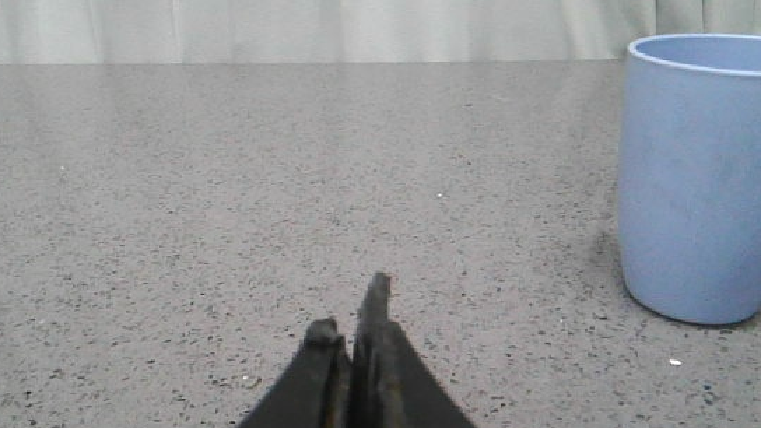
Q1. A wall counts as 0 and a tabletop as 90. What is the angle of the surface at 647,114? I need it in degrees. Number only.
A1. 8

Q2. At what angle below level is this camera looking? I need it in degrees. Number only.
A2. 24

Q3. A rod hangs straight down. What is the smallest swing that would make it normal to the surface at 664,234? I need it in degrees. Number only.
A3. 81

